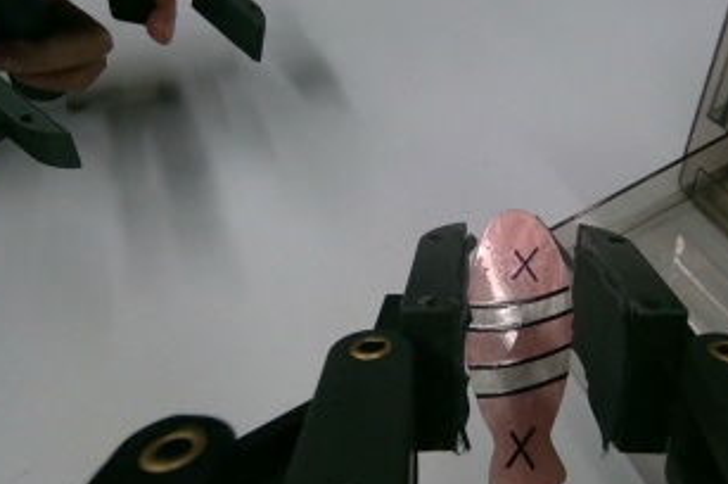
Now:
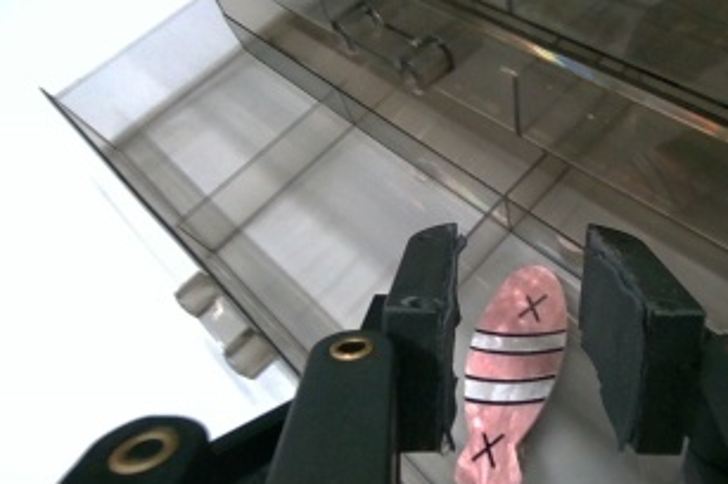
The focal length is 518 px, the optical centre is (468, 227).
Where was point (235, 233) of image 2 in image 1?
hidden
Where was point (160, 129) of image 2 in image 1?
hidden
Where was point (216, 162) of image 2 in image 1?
hidden
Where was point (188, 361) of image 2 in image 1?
out of view
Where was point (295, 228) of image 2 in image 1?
out of view
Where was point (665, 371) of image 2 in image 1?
on the gripper
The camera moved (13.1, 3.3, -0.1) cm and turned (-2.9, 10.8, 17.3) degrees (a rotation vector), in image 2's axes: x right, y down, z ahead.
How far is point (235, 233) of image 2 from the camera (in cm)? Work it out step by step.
Same point in image 1: hidden, so can't triangulate
Depth ≈ 16.8 cm
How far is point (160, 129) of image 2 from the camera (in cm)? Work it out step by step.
Same point in image 1: hidden, so can't triangulate
Depth ≈ 19.9 cm
